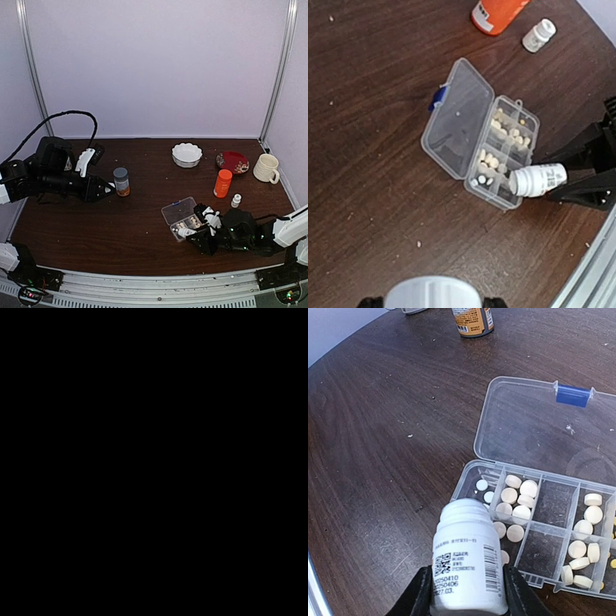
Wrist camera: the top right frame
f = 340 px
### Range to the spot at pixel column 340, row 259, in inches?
about 10.7 in

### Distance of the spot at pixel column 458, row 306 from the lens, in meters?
about 0.079 m

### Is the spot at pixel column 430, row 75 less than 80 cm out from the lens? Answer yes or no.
yes

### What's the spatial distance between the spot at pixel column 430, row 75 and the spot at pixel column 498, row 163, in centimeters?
about 12.8 cm

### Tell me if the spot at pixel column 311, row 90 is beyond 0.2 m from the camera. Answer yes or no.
yes

